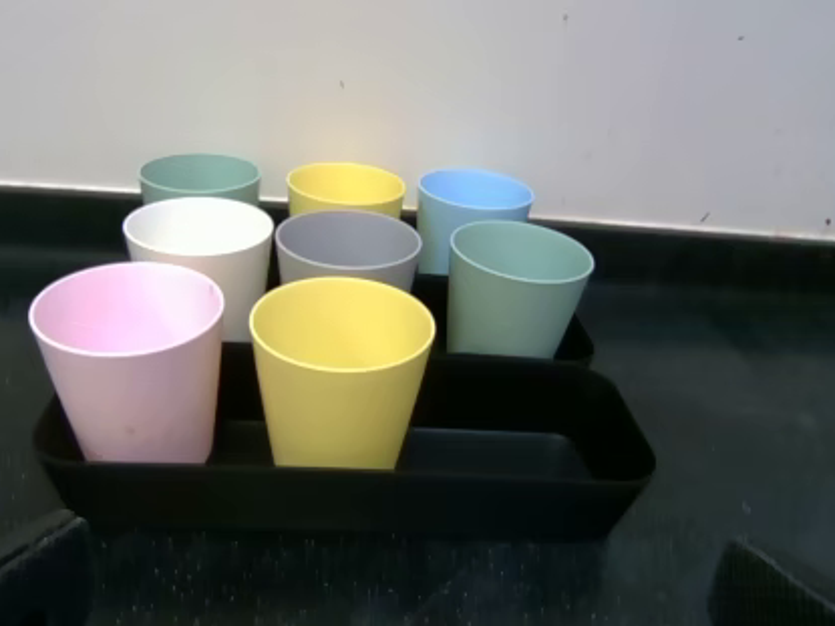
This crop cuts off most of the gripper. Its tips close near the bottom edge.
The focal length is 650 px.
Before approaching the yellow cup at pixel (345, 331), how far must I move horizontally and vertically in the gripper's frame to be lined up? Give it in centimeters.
left: 2.4 cm, down: 4.4 cm

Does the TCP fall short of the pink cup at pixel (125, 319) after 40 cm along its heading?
no

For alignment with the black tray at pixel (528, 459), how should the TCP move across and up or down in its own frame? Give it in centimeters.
right: 6.8 cm, down: 11.7 cm

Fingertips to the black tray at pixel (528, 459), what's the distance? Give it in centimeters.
about 24.9 cm

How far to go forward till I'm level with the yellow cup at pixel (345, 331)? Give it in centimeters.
about 20.0 cm

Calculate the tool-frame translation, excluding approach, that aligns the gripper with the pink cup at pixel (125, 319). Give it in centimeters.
left: 11.9 cm, down: 3.6 cm

